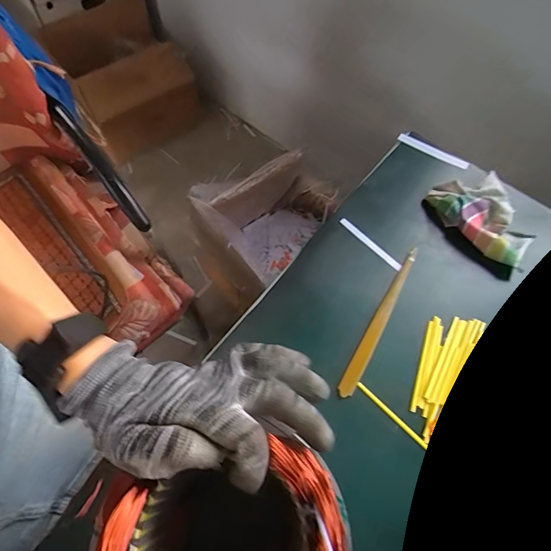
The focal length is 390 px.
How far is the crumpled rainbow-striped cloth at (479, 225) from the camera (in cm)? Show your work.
Endpoints: (450, 181), (518, 268)
Physical size ≈ 14.8 cm
Apparent size = √((518 − 450)² + (268 − 181)²) = 110 px
Depth = focal length × physical size / apparent size = 390 × 14.8 / 110 = 52.5 cm
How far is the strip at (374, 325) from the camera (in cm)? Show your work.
Endpoints: (416, 249), (341, 398)
Physical size ≈ 20.0 cm
Apparent size = √((416 − 341)² + (398 − 249)²) = 167 px
Depth = focal length × physical size / apparent size = 390 × 20.0 / 167 = 46.7 cm
